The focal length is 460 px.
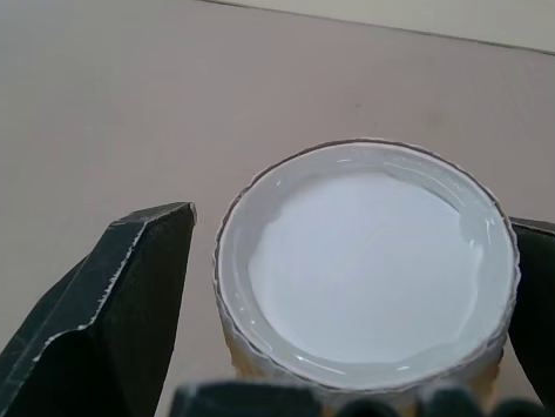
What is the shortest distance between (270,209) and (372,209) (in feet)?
0.06

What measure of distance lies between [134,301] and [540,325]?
6.6 cm

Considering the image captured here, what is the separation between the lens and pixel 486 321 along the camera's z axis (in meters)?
0.07

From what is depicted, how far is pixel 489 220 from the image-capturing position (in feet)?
0.26

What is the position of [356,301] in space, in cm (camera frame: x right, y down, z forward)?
(1.3, 1.5, 7.6)

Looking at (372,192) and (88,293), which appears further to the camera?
(372,192)

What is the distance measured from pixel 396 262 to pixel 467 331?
0.02m

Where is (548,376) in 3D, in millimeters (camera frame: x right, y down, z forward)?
(45, 28, 74)

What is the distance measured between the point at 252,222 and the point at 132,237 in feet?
0.07

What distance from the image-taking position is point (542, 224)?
8.3 cm

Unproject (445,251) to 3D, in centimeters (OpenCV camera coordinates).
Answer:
(2.9, 0.7, 7.8)

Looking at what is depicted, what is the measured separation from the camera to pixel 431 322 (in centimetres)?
7.1

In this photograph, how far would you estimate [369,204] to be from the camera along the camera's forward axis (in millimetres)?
86

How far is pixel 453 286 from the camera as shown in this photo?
0.07m

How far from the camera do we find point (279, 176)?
0.09 meters

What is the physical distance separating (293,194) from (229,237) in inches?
0.61

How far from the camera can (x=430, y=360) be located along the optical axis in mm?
66

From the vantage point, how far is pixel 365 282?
0.08 m

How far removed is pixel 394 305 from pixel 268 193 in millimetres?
32
